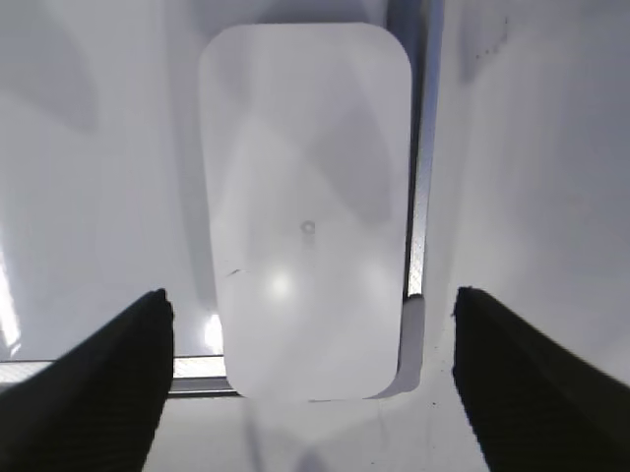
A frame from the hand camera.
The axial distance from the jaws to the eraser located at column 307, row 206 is 4.0 centimeters.
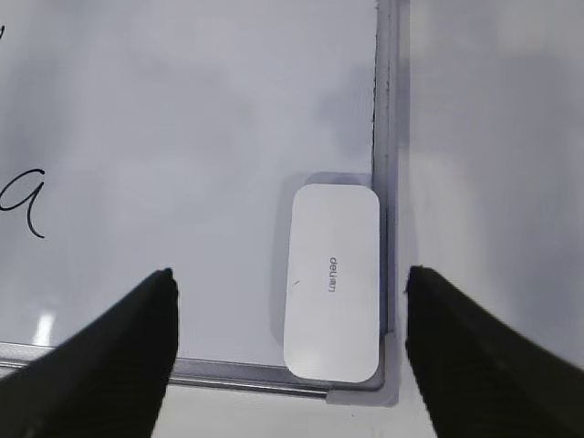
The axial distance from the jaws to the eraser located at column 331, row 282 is 15.2 centimeters.
